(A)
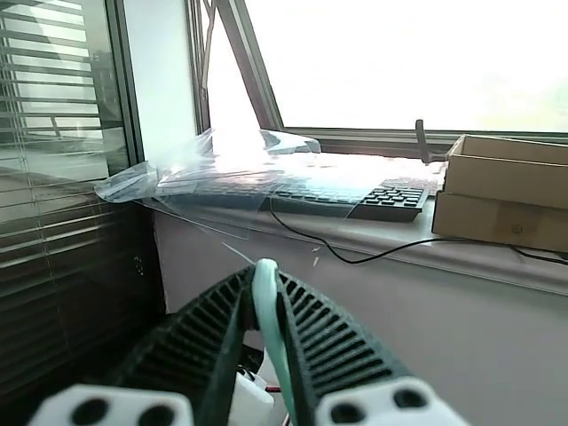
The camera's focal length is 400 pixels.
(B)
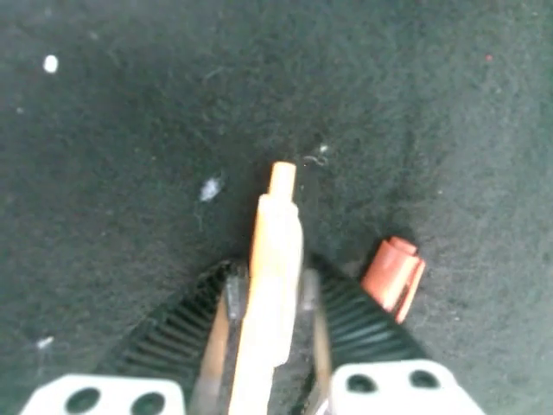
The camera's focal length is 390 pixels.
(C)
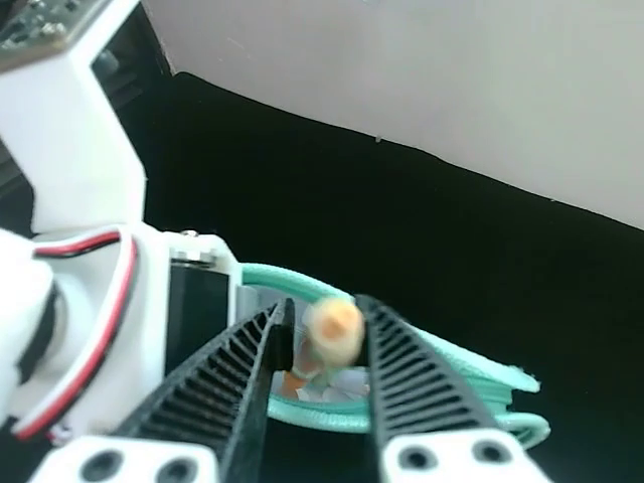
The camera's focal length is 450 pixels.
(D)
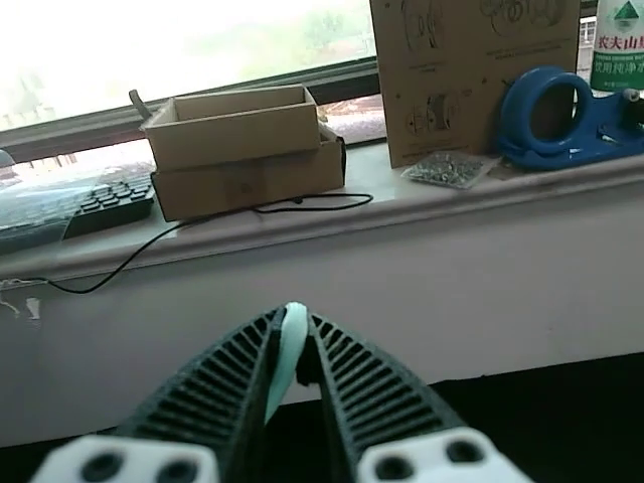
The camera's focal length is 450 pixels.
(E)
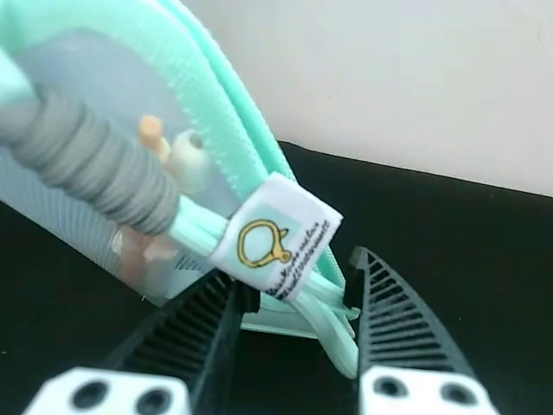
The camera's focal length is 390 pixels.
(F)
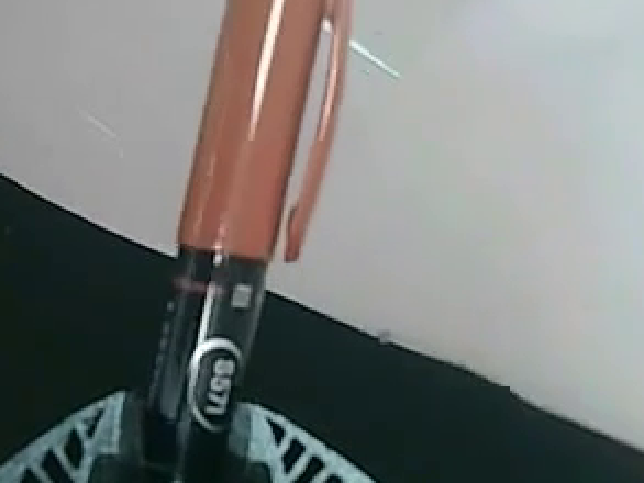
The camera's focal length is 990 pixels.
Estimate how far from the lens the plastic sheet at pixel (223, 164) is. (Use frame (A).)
about 87.5 cm

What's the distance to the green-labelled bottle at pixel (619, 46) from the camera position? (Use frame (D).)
about 52.3 cm

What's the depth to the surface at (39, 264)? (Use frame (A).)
about 74.4 cm

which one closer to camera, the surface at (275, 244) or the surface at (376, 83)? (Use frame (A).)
the surface at (275, 244)

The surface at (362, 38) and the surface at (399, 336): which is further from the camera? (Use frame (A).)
the surface at (362, 38)

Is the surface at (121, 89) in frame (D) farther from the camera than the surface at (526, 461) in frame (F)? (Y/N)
Y

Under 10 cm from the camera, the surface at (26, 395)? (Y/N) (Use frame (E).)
N

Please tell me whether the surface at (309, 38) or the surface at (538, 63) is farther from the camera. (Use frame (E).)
the surface at (309, 38)

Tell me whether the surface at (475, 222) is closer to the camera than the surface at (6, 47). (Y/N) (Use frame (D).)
Y

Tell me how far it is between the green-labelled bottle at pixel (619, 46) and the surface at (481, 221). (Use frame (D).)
about 29.9 cm

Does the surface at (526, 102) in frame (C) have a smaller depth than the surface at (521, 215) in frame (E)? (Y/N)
N

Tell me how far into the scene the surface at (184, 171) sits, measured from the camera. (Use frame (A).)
about 84.4 cm

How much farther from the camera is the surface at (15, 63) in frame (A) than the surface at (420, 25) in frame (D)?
21.9 cm

